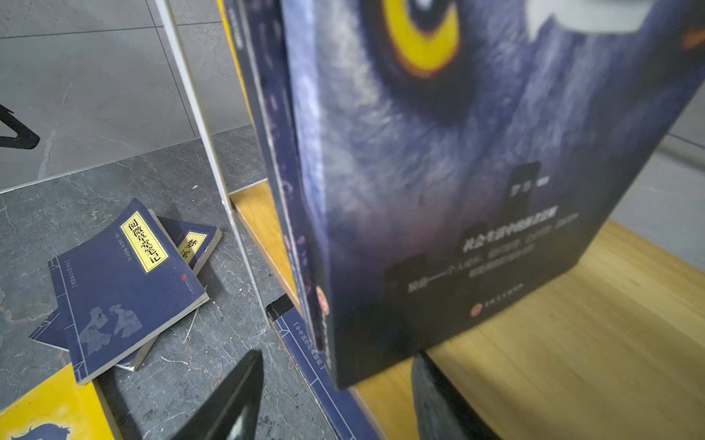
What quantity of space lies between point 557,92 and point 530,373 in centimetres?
9.9

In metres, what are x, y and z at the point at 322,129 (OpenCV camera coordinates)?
(-0.003, -0.016, 0.046)

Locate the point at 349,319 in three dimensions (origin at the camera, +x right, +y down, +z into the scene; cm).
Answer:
(0.4, 2.8, 7.5)

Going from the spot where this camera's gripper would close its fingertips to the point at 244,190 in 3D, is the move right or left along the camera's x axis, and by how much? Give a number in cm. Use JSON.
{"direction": "left", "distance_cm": 5.6}

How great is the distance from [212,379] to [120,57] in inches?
21.98

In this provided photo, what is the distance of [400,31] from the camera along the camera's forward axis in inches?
1.70

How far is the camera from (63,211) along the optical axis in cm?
40.1

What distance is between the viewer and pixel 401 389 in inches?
3.69

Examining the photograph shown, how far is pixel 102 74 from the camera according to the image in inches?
18.15

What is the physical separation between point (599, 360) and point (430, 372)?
0.089 m

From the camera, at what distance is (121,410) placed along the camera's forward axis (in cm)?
24.8

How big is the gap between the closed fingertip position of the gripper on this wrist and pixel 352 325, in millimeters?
28

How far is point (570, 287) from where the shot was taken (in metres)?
0.127

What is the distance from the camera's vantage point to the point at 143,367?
0.897ft

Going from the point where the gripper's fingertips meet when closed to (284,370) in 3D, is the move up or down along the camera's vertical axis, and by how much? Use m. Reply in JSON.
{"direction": "down", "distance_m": 0.107}

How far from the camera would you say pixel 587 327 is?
11.4 cm

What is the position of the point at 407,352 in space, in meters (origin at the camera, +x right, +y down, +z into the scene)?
(0.028, 0.048, 0.097)

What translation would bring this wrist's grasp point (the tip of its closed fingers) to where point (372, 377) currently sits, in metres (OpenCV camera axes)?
(0.015, 0.006, 0.001)

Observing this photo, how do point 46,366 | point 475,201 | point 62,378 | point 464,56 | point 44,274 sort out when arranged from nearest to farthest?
point 464,56, point 475,201, point 62,378, point 46,366, point 44,274

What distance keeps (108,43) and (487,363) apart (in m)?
0.679

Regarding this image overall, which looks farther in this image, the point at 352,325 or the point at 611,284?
the point at 611,284

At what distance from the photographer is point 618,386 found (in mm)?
100

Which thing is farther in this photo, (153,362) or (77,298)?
(77,298)

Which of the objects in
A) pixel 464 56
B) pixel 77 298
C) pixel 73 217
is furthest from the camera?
pixel 73 217

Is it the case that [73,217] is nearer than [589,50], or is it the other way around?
[589,50]

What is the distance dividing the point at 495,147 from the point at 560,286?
10.7 cm

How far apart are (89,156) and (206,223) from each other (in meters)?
0.352
